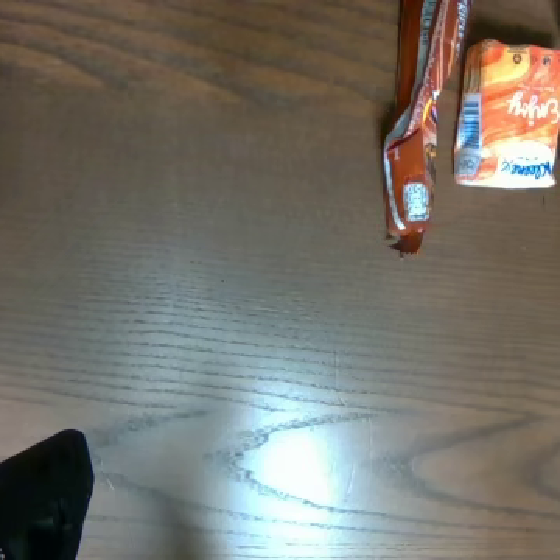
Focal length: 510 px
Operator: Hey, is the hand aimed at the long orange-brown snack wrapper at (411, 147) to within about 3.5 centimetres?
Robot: no
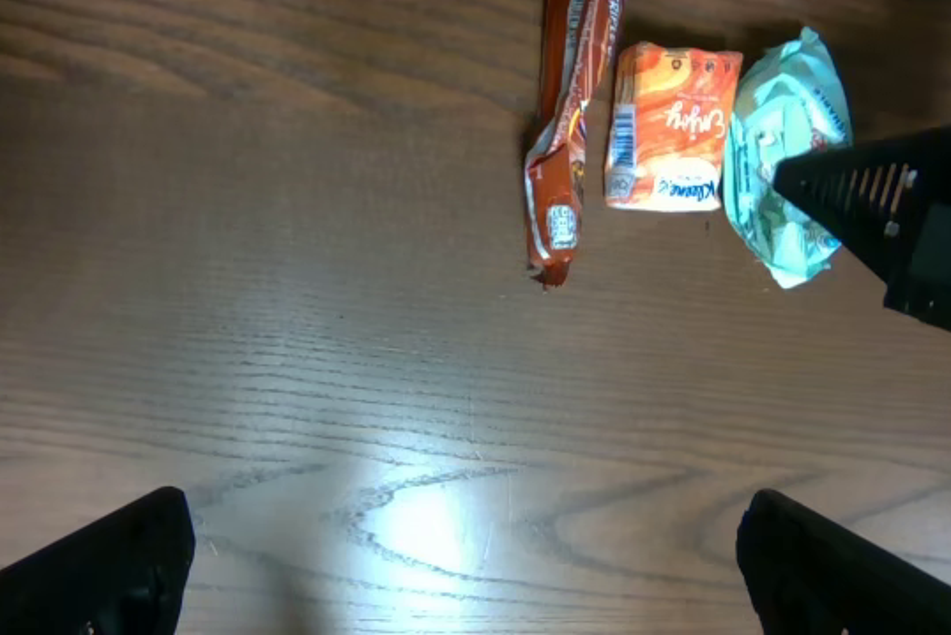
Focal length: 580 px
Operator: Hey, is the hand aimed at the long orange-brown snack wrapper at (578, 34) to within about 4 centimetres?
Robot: no
